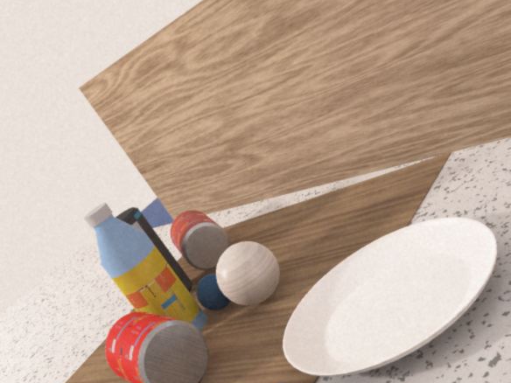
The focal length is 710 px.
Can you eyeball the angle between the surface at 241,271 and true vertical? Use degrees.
27
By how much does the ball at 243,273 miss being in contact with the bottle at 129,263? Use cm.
5
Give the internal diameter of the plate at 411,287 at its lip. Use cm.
20
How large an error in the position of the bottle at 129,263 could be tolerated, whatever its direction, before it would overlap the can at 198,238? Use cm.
10
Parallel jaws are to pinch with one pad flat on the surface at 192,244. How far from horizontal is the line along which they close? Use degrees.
0
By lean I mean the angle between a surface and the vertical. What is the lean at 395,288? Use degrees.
90
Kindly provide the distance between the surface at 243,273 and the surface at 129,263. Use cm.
13
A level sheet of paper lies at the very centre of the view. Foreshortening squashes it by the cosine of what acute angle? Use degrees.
76
